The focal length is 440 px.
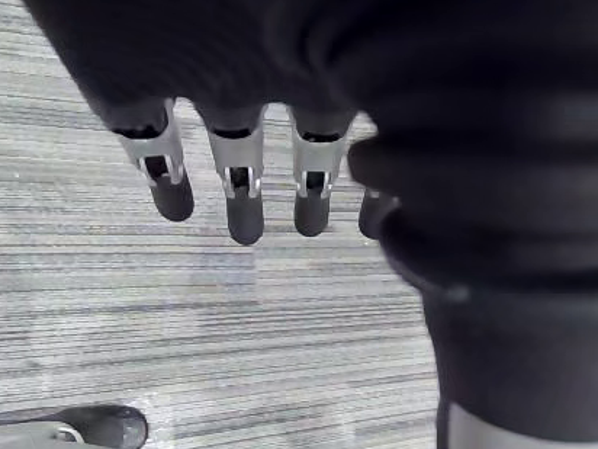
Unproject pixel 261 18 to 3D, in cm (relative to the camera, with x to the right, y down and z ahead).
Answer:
(-0.6, -3.2, 7.5)

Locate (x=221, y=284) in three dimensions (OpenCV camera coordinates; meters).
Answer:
(-0.107, 0.084, 0.603)

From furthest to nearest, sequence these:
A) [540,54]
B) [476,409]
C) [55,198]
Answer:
[55,198]
[476,409]
[540,54]

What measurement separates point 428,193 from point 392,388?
63.7 cm

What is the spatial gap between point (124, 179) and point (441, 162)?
1.976 feet

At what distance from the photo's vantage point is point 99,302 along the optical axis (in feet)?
1.81

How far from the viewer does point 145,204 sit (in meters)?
0.61

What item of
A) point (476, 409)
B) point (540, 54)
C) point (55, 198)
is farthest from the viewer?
point (55, 198)

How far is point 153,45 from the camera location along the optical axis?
0.270ft

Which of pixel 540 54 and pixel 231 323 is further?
pixel 231 323

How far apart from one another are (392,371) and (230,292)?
275 mm

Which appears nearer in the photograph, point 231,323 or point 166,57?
point 166,57

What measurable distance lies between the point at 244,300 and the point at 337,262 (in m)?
0.16

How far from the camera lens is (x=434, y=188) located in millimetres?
68

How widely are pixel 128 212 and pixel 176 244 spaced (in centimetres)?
7.4

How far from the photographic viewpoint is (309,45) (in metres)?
0.07

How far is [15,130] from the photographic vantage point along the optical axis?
587 mm

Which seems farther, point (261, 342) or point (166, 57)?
point (261, 342)

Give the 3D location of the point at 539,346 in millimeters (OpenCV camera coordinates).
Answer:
(36, 19, 65)

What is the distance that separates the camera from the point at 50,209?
0.57 m

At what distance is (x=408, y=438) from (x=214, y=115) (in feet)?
2.16

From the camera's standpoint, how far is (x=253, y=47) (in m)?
0.08

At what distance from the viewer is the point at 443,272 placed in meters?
0.07
